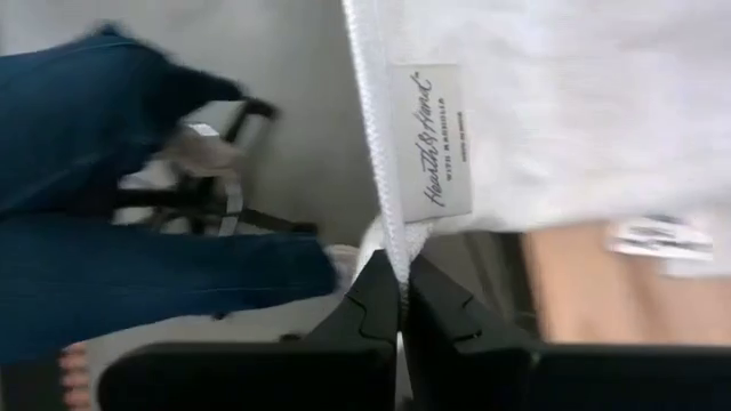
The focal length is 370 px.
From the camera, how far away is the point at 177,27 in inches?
50.28

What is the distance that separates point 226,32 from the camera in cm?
123.0

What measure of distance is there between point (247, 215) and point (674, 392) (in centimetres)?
127.8

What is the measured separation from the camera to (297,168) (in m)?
1.203

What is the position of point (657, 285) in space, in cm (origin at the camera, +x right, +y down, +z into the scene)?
(18.3, 5.0, 22.5)

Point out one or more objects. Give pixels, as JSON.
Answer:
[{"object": "sewn label", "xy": [434, 142]}]

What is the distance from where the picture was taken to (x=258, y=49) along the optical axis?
1201 millimetres

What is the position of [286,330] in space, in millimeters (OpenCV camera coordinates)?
(-222, 368, 1074)

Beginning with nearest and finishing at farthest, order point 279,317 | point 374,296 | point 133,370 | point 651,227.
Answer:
point 133,370, point 374,296, point 651,227, point 279,317

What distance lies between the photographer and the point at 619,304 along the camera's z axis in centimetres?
23.2

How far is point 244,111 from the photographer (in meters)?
1.251

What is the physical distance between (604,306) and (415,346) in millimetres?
213

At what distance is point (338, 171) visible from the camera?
116.1cm

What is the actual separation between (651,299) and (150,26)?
1603mm

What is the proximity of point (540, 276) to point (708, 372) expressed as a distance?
0.772 feet

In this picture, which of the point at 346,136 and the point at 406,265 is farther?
the point at 346,136

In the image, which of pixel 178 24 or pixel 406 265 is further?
pixel 178 24

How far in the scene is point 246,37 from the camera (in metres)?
1.211
